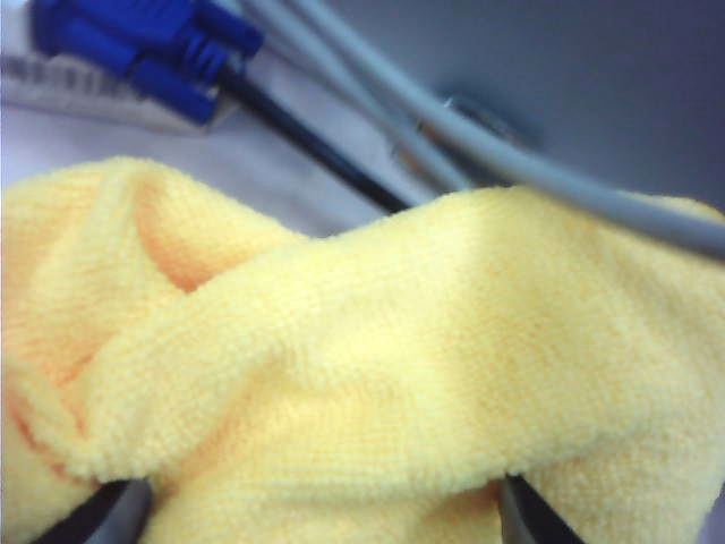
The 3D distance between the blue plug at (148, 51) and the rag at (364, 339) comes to 7.7 cm.
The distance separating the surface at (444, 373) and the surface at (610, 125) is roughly 11.0 cm.
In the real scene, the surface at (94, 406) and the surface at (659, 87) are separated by 16.3 cm, point to point.
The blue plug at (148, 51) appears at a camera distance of 11.2 cm.
